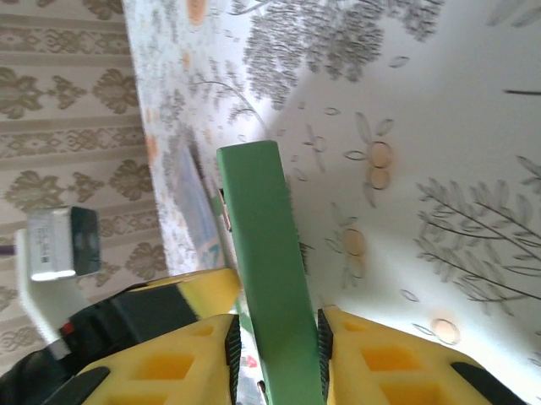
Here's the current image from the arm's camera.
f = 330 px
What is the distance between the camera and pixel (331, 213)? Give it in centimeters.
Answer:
13.7 centimeters
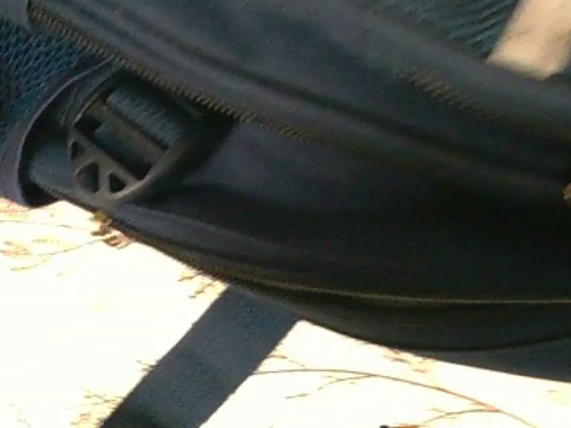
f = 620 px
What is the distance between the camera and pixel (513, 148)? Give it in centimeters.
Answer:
12.5 centimeters
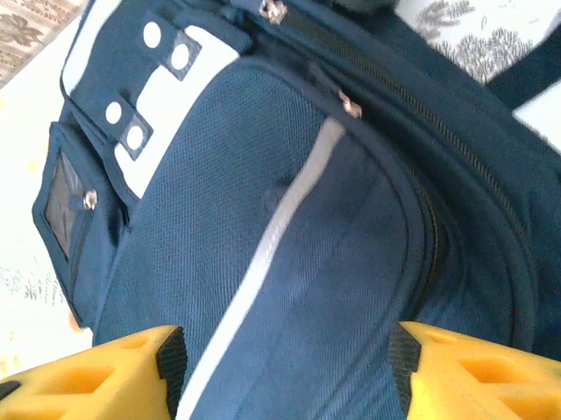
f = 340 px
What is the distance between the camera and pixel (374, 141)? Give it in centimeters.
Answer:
12.2 centimeters
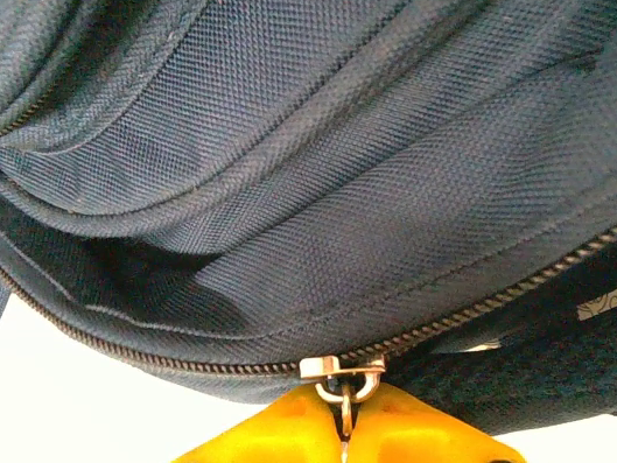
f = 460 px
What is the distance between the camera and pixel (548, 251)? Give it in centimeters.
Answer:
7.4 centimeters
